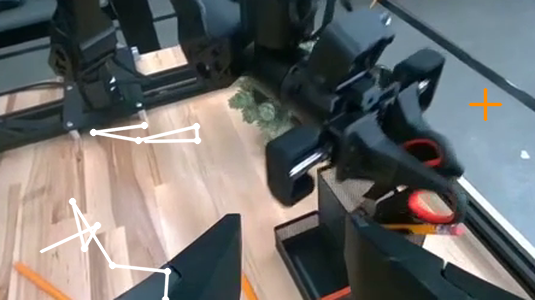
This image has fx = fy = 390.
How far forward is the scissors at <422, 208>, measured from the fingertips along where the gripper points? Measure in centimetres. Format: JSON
{"answer_cm": 17.6}

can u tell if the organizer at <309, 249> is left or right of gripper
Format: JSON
{"answer": "right"}

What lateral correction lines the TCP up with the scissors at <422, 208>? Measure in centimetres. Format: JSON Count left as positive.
{"left_cm": -11.4}

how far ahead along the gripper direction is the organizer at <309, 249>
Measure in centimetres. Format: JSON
{"answer_cm": 25.7}

